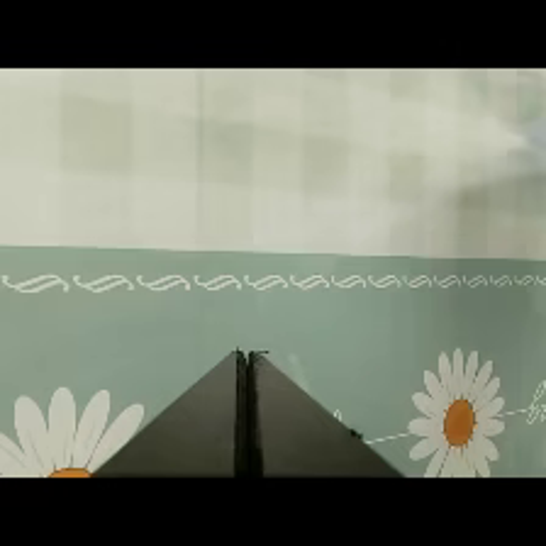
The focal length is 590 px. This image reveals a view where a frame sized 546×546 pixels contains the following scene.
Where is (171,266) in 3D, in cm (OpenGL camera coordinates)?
(-4.7, 0.9, -33.1)

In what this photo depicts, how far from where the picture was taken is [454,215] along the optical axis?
18.32 inches

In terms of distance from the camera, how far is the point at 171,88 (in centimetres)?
33.1

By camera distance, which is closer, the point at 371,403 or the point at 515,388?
the point at 371,403

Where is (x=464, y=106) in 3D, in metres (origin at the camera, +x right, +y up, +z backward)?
(0.169, 0.142, -0.471)

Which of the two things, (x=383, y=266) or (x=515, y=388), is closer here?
(x=383, y=266)

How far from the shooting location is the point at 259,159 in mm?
363

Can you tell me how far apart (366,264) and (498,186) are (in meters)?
0.167

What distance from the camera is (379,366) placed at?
420 millimetres

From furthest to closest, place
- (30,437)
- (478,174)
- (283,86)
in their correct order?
1. (478,174)
2. (283,86)
3. (30,437)

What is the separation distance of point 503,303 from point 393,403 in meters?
0.151

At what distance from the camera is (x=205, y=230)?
13.51 inches

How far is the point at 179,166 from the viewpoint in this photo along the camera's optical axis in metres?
0.334

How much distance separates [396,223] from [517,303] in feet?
0.539

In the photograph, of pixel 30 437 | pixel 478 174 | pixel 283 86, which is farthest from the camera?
pixel 478 174

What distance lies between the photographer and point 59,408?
11.63 inches

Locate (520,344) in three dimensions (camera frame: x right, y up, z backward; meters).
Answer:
(0.234, -0.055, -0.515)

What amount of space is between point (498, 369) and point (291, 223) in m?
0.247

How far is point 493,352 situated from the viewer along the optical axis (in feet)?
1.620

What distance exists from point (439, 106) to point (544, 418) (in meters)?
0.299

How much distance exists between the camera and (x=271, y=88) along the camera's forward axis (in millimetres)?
368

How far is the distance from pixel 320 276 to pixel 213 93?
0.444 ft
